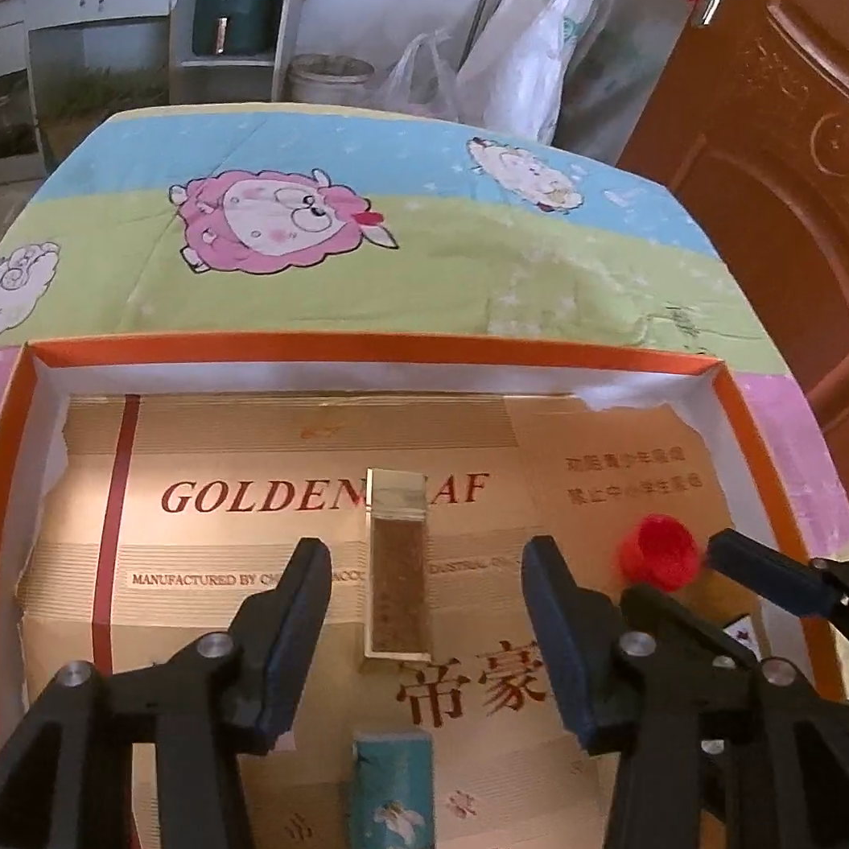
Query: If you measured from the camera, would the orange-rimmed tray or the gold box at pixel column 397, row 572 be closer?
Result: the gold box
Query: Looking at the picture, what's the actual width of the gold box at pixel column 397, row 572? Answer in centimetres.
Result: 1.6 cm
Query: I'd like the distance from the camera to the teal box at pixel column 393, row 818. Answer in centimetres.
Result: 9.9 cm
Query: Let me check the distance from the gold box at pixel column 397, row 572 to the teal box at pixel column 393, row 818. Answer in centimetres.
Result: 7.1 cm
